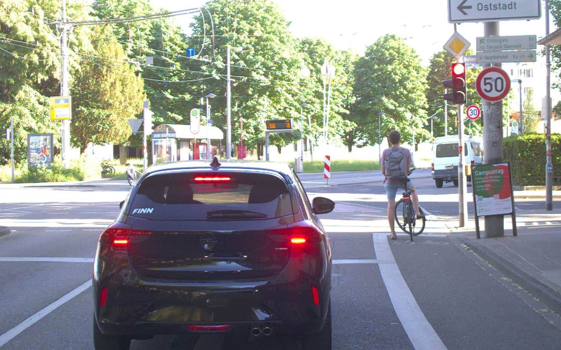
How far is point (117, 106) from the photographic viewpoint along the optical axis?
63.1m

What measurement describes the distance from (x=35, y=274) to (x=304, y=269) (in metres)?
6.58

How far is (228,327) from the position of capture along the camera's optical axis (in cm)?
685

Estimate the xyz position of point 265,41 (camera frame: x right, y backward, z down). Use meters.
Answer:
(-1.11, -74.80, -9.55)

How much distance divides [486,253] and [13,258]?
6756mm

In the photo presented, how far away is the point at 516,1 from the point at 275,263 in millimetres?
11596

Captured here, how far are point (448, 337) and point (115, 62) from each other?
56.7 metres

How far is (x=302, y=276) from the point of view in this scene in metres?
6.99

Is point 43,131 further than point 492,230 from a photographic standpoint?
Yes

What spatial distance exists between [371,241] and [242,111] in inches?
2323

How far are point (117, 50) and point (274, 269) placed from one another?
58.7 metres

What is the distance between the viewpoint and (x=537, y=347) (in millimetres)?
8182

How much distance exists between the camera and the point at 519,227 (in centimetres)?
2033

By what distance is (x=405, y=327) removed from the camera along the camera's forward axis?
912cm

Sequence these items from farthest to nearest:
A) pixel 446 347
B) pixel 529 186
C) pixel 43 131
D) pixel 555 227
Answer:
1. pixel 43 131
2. pixel 529 186
3. pixel 555 227
4. pixel 446 347

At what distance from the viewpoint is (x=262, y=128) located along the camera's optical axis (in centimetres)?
7640

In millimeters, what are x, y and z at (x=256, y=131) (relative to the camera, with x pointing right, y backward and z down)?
(-1808, -76709, -3224)

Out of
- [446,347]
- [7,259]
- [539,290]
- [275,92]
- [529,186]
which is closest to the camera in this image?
[446,347]

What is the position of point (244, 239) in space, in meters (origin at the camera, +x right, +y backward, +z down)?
(-0.24, -6.95, 0.43)

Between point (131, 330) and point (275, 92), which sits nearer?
point (131, 330)

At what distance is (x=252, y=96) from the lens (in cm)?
7614

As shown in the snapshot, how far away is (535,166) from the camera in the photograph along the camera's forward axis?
120 ft

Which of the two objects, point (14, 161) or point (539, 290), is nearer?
point (539, 290)
